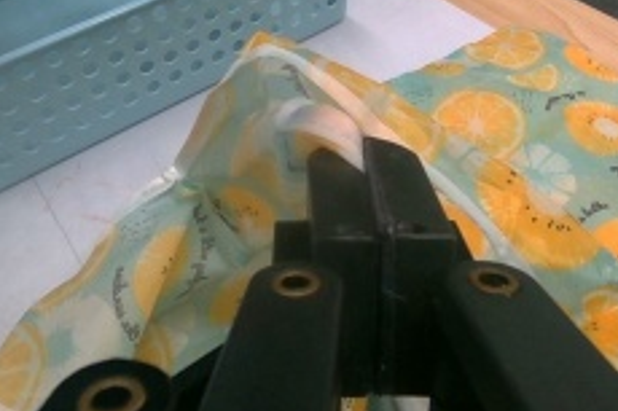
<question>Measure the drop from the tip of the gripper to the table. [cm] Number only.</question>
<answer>15.5</answer>
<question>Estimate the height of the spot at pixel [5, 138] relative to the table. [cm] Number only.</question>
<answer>3.4</answer>
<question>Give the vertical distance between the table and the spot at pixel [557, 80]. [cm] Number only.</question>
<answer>0.0</answer>
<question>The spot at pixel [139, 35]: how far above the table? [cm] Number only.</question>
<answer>5.6</answer>
